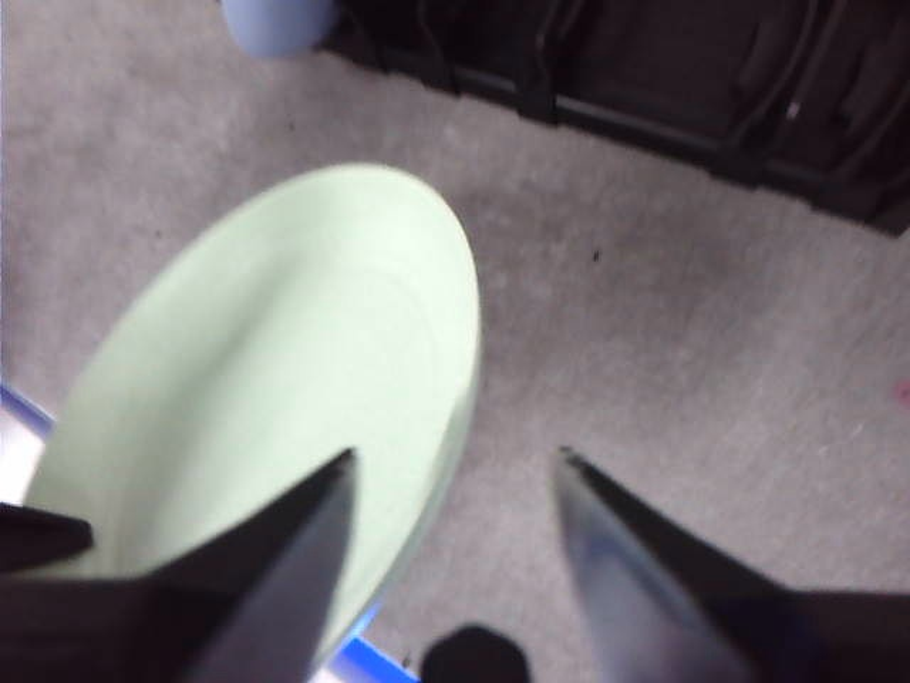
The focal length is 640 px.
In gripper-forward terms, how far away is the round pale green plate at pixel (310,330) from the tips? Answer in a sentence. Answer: Looking down the gripper's axis, the fingertips are behind the round pale green plate at pixel (310,330) by 14.5 cm.
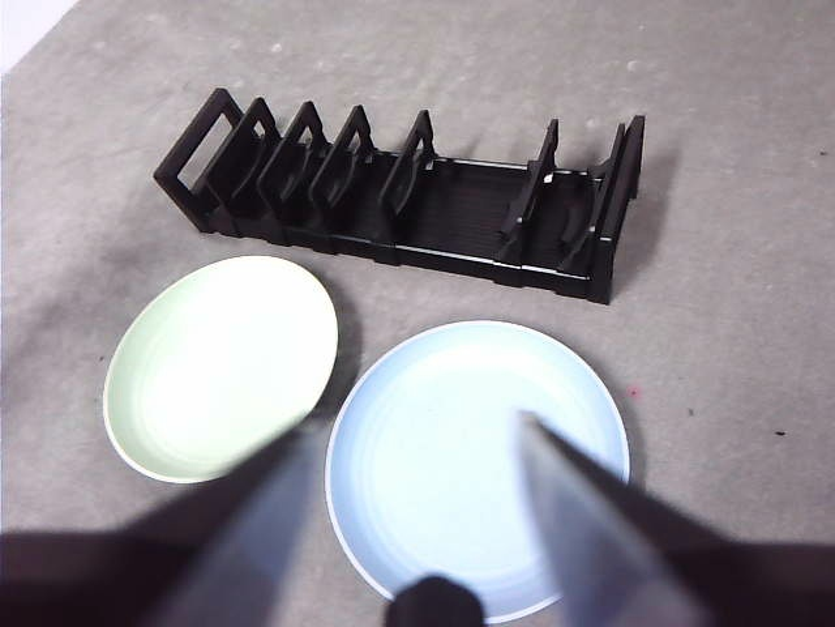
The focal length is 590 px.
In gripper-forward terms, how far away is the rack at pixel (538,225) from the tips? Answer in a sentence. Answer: Looking down the gripper's axis, the fingertips are behind the rack at pixel (538,225) by 36.4 cm.
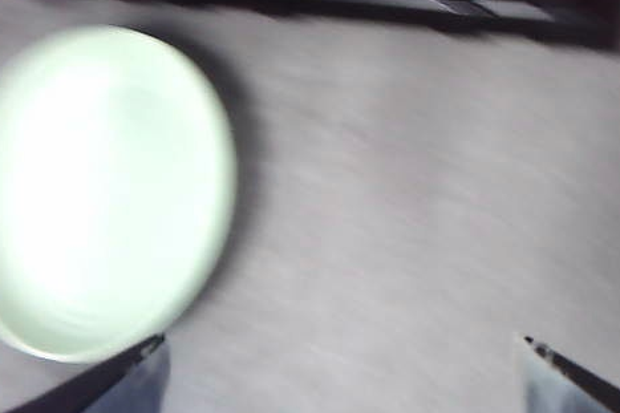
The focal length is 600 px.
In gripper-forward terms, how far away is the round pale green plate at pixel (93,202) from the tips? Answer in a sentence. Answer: Looking down the gripper's axis, the fingertips are behind the round pale green plate at pixel (93,202) by 25.2 cm.
